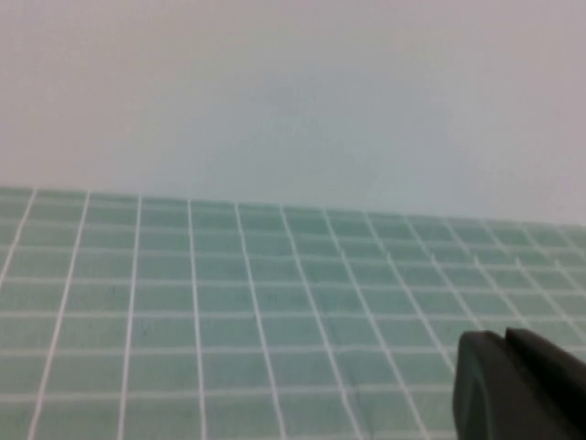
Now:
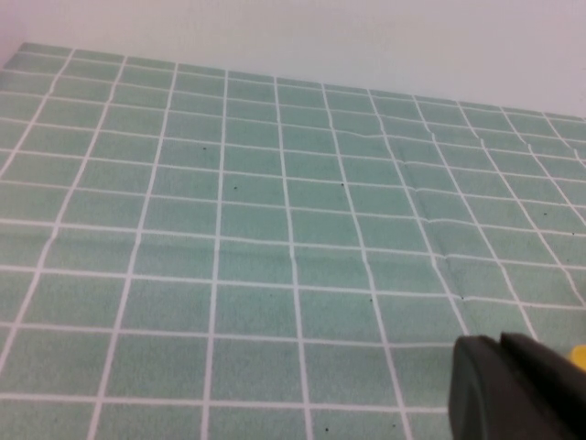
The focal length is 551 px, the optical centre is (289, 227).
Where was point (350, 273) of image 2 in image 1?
[260, 421]
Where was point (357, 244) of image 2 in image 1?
[268, 384]
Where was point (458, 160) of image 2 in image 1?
[366, 278]
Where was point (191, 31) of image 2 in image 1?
[103, 162]
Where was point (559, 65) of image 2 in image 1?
[454, 177]
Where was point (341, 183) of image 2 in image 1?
[254, 315]
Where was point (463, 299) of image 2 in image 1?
[373, 437]
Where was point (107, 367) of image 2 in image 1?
out of view
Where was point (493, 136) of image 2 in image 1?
[399, 247]
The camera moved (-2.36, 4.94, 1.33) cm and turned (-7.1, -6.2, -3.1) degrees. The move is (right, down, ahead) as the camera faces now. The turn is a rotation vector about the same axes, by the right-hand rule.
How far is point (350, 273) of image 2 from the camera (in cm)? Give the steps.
Same point in image 1: (260, 421)
Lens distortion: small
With the camera's turn undone = (260, 421) rotated by (7.1, 6.2, 3.1) degrees = (311, 347)
Shift in y = 347 − 273 = 74 px
Pixels from centre = 347 − 227 = 120 px
Depth = (focal length × move down − pixels from centre × move ahead) ÷ shift = (551 × 4.94 − 120 × 1.33) ÷ 74 = (2721.94 − 159.6) ÷ 74 = 2562.34 ÷ 74 = 34.6 cm
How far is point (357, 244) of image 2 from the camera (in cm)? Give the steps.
Same point in image 1: (268, 384)
Lens distortion: small
With the camera's turn undone = (268, 384) rotated by (7.1, 6.2, 3.1) degrees = (321, 313)
Shift in y = 313 − 244 = 69 px
Pixels from centre = 313 − 227 = 86 px
Depth = (focal length × move down − pixels from centre × move ahead) ÷ shift = (551 × 4.94 − 86 × 1.33) ÷ 69 = (2721.94 − 114.38) ÷ 69 = 2607.56 ÷ 69 = 37.8 cm
